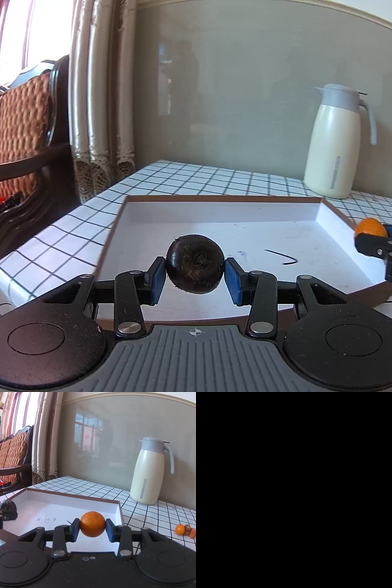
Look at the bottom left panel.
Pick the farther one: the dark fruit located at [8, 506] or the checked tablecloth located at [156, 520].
My answer is the checked tablecloth.
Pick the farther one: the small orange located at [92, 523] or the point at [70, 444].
My answer is the point at [70, 444].
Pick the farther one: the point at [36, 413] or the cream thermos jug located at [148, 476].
My answer is the point at [36, 413].
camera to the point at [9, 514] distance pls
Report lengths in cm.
The point at [9, 514] sits about 15.7 centimetres away.
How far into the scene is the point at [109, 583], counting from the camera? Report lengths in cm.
About 3.5 centimetres.
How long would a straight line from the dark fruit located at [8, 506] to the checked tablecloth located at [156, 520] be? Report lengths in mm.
Best guess: 414 millimetres.
